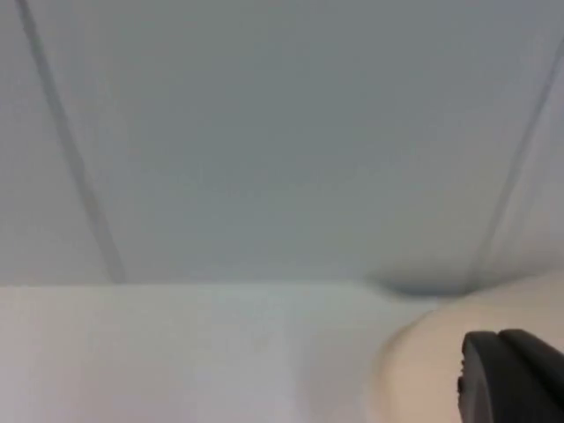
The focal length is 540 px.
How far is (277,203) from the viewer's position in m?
0.518

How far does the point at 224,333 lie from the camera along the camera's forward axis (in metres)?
0.558

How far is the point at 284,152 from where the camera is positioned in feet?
1.554

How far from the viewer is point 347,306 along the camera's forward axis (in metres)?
0.597

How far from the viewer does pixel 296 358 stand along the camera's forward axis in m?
0.541

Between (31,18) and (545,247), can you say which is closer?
(31,18)

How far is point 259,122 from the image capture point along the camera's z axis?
17.72 inches

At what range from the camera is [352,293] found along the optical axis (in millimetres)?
612

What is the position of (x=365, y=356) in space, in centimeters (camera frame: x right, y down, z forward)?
(8.1, 13.7, 54.8)

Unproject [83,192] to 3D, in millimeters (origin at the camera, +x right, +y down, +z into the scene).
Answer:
(-185, -26, 498)

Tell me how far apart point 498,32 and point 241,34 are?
189mm

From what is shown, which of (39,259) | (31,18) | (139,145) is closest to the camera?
(31,18)

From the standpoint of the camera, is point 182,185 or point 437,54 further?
point 182,185

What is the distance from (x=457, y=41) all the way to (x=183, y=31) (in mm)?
202

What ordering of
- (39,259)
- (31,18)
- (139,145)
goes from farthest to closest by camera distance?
(39,259)
(139,145)
(31,18)

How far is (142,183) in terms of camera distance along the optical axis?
0.492 metres

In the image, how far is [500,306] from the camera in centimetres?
32.7

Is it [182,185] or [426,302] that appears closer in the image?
[182,185]

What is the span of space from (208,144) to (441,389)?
10.80 inches

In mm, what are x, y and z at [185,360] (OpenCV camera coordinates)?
(-98, 137, 531)

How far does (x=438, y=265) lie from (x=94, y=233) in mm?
364

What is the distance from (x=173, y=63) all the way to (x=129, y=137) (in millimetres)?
81

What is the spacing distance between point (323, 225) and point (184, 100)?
0.191 meters
